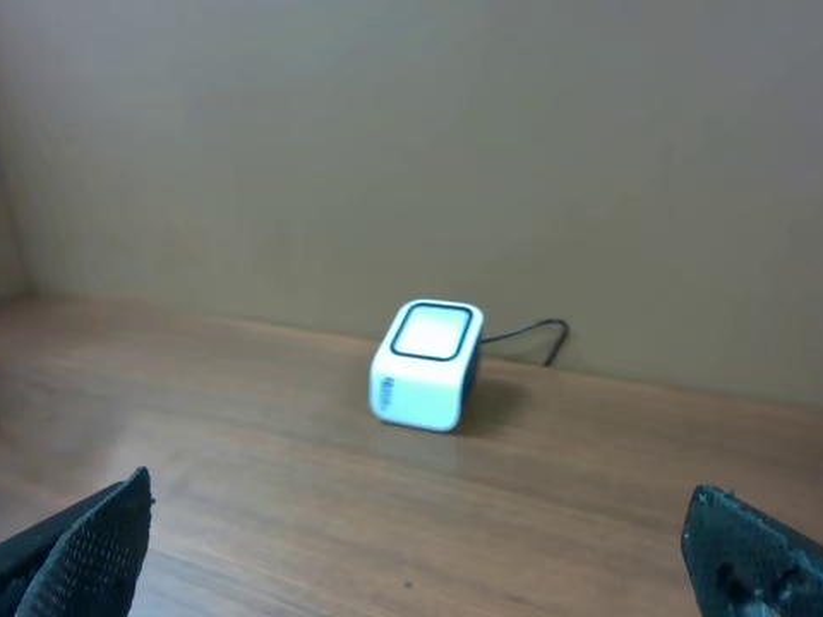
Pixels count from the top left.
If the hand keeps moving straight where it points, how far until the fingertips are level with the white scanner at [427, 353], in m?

0.392

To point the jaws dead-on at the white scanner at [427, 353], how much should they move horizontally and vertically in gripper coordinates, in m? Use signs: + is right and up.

[0.008, -0.189]

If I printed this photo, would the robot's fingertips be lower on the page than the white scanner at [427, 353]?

yes

